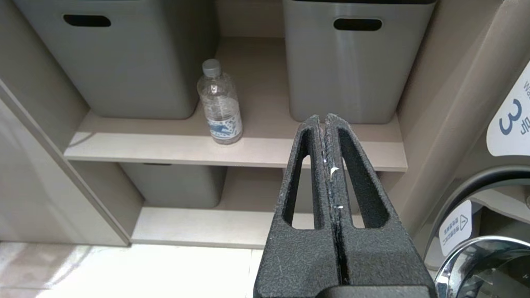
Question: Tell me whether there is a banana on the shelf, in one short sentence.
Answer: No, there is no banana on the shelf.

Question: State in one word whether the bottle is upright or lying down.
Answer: Upright

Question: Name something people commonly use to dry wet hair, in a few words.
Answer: A towel or hair dryer

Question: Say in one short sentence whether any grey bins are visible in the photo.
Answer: Yes, there are grey bins in the photo.

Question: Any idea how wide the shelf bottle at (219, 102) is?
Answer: about 7.0 cm

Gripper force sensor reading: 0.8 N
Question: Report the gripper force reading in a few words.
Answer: 0.8 N

